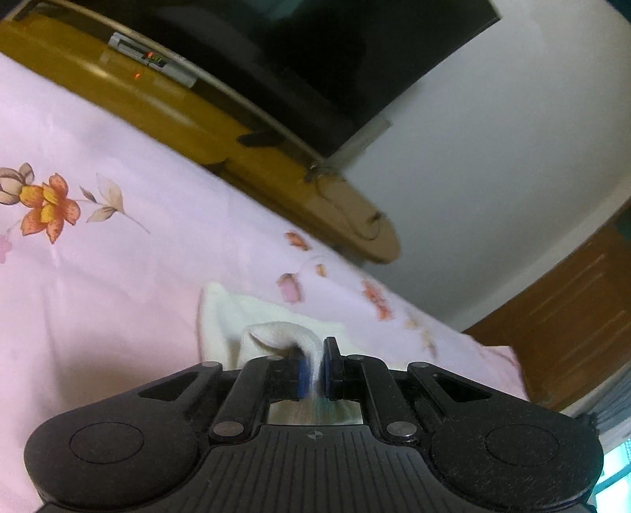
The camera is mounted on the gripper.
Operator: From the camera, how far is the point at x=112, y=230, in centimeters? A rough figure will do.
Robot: 15 cm
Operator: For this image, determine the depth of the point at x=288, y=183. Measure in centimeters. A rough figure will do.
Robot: 64 cm
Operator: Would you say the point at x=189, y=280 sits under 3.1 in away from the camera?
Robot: No
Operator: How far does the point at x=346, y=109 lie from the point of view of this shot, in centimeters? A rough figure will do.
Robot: 64 cm
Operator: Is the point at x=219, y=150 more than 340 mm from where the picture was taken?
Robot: Yes
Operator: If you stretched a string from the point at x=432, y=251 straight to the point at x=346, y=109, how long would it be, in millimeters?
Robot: 913 mm
